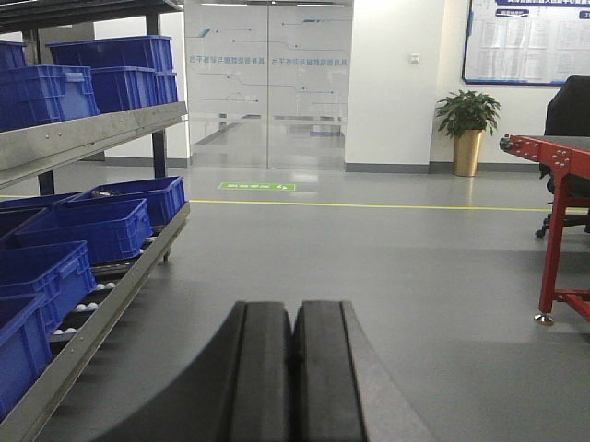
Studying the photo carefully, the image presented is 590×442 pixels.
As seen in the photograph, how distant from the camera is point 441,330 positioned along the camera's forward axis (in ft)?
6.22

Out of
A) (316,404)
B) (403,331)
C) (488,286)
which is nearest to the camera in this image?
(316,404)

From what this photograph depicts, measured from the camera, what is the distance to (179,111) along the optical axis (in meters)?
2.22

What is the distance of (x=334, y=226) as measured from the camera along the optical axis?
3.20 meters

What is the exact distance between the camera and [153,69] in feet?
5.99

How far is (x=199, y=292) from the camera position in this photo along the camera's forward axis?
218.6 centimetres

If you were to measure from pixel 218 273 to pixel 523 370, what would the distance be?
1450mm

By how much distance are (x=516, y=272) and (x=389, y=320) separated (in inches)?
38.21

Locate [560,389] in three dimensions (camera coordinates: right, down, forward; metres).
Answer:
(0.917, 0.631, 1.543)

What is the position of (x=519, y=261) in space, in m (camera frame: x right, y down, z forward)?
(1.334, 0.340, 2.654)

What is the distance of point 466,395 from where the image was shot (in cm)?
150.1

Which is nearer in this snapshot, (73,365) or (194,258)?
(73,365)

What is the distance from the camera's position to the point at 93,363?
1.63 meters

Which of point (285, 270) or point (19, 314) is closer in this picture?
point (19, 314)

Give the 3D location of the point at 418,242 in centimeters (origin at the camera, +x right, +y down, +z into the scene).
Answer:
(82.6, 25.8, 290.9)

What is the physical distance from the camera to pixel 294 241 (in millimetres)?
2892

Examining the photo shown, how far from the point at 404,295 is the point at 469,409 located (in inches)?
31.00

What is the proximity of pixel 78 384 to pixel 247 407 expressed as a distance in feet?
5.56

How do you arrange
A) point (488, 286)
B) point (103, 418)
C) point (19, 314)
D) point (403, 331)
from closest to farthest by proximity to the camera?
point (19, 314), point (103, 418), point (403, 331), point (488, 286)

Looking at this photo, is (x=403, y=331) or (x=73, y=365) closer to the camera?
(x=73, y=365)

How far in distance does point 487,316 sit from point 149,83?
5.713ft

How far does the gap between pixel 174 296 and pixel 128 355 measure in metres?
0.48

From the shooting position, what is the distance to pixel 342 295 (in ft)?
7.18
